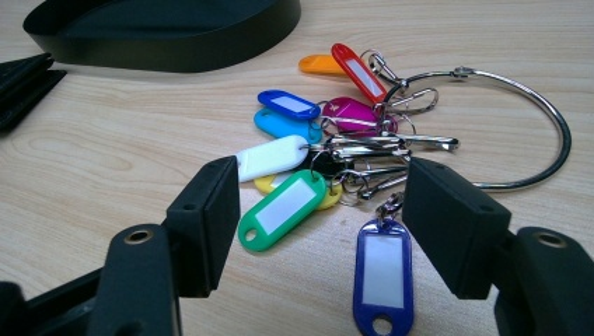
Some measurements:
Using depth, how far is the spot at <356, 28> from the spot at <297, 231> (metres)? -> 0.180
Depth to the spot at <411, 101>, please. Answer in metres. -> 0.178
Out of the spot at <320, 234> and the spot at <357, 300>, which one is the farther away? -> spot at <320, 234>
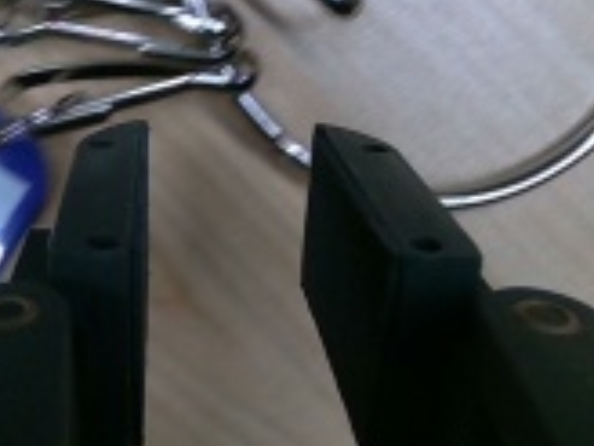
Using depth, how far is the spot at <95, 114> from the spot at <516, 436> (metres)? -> 0.073
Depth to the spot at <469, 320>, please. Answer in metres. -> 0.079
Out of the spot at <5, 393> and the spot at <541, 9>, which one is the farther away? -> spot at <541, 9>
